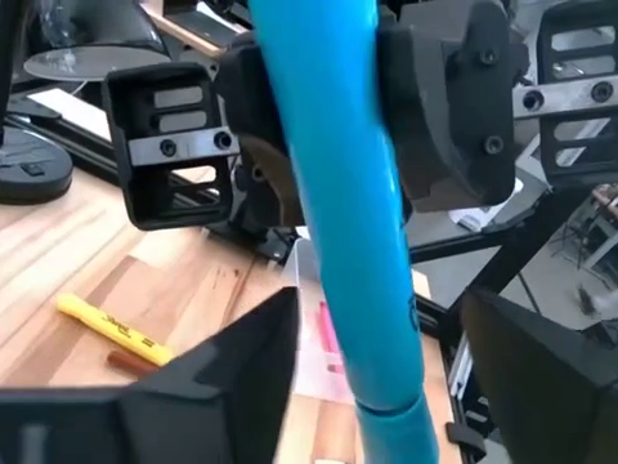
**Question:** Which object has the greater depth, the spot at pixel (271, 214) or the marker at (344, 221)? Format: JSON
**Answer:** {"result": "spot at pixel (271, 214)"}

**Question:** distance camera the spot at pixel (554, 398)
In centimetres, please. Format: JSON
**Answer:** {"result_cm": 6.5}

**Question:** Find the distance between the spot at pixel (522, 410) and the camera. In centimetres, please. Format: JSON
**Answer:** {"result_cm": 7.5}

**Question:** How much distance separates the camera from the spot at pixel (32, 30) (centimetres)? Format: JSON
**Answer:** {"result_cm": 38.9}

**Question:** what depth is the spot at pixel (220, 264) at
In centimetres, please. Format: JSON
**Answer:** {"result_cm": 58.6}

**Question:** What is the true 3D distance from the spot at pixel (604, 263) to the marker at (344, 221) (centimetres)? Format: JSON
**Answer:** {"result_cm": 548.5}

